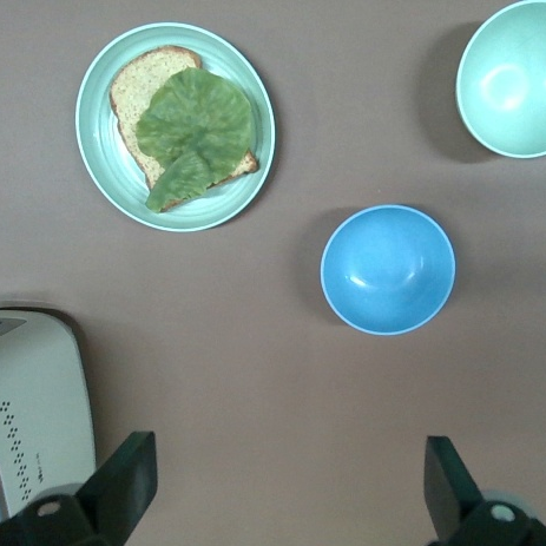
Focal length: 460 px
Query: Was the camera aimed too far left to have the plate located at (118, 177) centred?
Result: no
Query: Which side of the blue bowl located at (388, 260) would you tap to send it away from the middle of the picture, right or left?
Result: left
